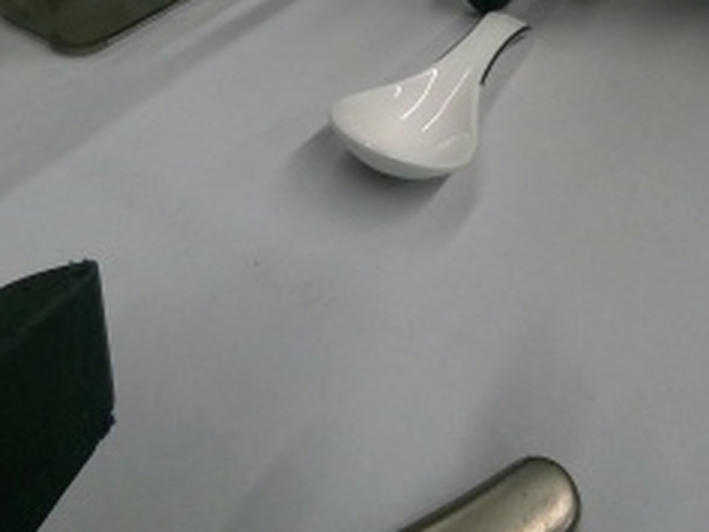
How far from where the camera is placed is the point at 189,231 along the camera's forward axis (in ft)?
0.575

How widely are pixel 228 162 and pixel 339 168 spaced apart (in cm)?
3.3

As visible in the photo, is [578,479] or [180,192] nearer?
[578,479]

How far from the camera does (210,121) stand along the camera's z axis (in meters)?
0.205

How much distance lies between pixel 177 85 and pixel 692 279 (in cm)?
17.2

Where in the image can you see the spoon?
(414,112)

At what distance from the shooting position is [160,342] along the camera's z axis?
0.504 ft

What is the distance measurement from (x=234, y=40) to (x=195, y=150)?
0.062 m

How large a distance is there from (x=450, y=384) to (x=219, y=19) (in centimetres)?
16.5

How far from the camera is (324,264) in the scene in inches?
6.88

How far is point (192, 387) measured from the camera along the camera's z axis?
14.8 cm

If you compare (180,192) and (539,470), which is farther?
(180,192)

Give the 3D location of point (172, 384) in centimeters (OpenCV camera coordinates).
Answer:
(-4.1, 2.6, 14.7)

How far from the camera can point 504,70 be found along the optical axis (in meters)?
0.245

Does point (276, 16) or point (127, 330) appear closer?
point (127, 330)

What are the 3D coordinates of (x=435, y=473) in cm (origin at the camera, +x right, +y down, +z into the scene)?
(1.8, 4.5, 14.2)

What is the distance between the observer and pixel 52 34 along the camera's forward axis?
0.211 m

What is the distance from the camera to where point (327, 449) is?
142 mm
